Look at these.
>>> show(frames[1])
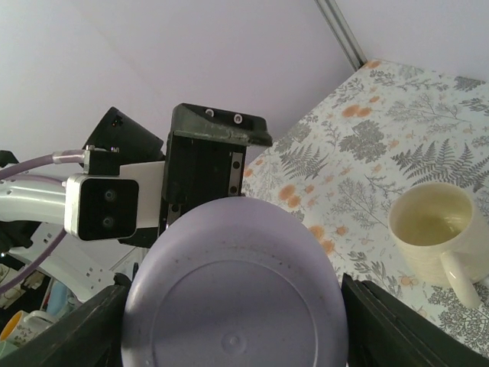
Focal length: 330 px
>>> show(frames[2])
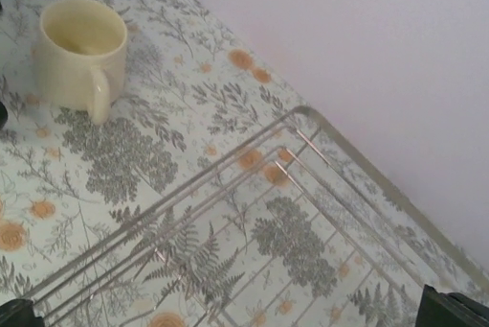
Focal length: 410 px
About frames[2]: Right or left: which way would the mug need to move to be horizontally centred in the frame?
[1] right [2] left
[1] right
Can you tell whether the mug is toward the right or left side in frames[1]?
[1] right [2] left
[1] right
